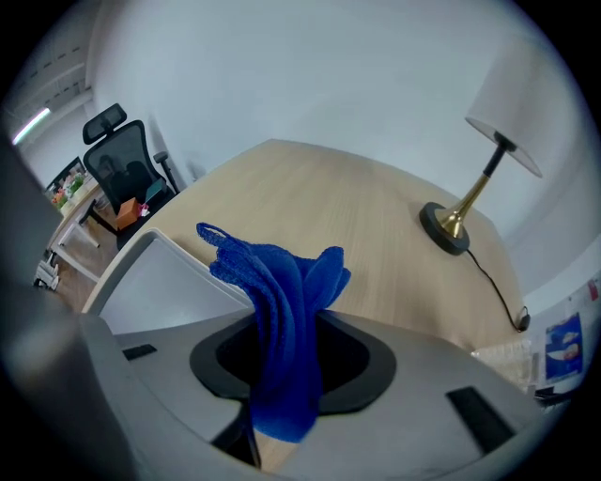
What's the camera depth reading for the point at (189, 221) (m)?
0.221m

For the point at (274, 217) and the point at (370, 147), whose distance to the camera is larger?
the point at (370, 147)

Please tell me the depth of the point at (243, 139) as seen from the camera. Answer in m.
0.544m

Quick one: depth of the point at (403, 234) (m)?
0.218m

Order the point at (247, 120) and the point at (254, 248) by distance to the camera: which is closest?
the point at (254, 248)

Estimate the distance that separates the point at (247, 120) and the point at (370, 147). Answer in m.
0.492m

